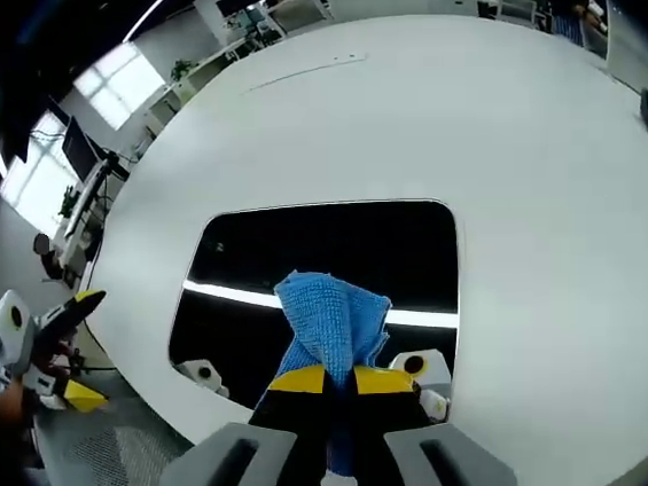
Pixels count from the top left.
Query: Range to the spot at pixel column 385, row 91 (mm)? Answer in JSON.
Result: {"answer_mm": 265}
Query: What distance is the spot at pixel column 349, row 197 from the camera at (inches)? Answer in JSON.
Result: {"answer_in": 7.5}
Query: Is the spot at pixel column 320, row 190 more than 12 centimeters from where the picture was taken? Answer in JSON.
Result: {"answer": true}
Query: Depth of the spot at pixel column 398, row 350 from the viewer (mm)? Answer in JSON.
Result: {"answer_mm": 119}
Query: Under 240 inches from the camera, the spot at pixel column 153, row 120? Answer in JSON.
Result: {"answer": true}
